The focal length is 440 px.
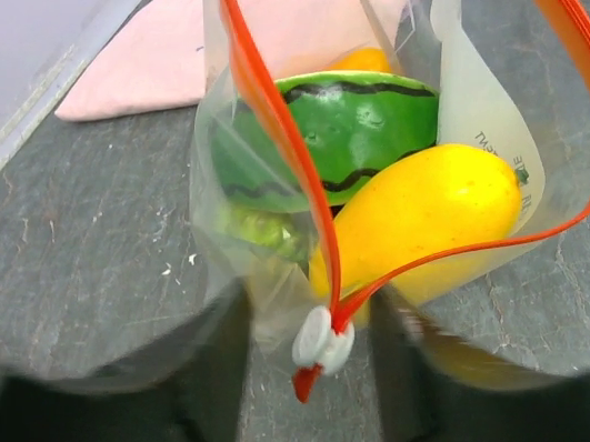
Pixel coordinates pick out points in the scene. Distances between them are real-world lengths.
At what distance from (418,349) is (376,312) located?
0.043 meters

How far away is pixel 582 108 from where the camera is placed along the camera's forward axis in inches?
12.79

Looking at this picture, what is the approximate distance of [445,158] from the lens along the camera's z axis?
0.161 meters

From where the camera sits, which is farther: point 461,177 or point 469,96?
point 469,96

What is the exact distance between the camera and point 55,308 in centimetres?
39.8

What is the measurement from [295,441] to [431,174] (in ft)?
0.622

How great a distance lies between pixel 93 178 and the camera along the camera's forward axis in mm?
493

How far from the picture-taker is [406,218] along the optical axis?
160mm

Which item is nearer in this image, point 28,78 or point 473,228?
point 473,228

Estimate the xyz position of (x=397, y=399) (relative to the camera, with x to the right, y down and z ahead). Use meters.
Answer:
(0.023, 0.041, 0.098)

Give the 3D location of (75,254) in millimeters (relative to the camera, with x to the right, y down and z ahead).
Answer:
(-214, 33, 430)

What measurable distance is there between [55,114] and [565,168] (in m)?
0.619

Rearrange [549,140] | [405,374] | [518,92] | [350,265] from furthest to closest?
[518,92] > [549,140] > [350,265] > [405,374]

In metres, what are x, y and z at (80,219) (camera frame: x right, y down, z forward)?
(-0.222, -0.002, 0.458)

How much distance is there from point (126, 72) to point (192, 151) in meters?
0.174

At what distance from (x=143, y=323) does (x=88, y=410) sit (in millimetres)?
330

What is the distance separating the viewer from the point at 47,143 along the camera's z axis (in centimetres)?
57.4

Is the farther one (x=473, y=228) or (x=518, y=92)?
(x=518, y=92)

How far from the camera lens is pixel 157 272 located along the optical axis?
37.9 cm

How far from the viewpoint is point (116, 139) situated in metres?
0.523

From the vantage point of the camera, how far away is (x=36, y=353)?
374mm

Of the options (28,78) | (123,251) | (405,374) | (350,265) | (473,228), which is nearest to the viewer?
(405,374)

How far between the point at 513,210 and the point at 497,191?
11mm
